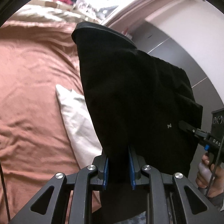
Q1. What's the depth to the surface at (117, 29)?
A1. The surface at (117, 29) sits about 115 cm away.

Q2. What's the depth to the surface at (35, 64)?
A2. The surface at (35, 64) sits about 34 cm away.

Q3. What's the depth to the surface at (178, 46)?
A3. The surface at (178, 46) sits about 93 cm away.

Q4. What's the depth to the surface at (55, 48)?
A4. The surface at (55, 48) sits about 46 cm away.

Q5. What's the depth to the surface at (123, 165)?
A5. The surface at (123, 165) sits about 10 cm away.

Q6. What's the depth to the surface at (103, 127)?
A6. The surface at (103, 127) sits about 10 cm away.

